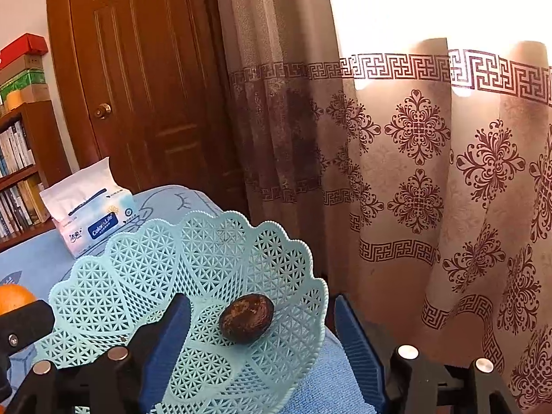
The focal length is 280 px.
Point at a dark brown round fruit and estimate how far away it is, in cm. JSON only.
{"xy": [246, 317], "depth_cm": 18.4}
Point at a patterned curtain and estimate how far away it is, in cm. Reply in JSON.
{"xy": [467, 203], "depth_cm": 29.2}
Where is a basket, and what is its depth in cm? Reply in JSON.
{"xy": [155, 266], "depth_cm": 25.2}
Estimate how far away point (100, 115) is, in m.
1.019
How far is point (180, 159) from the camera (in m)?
1.201
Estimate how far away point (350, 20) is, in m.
0.432
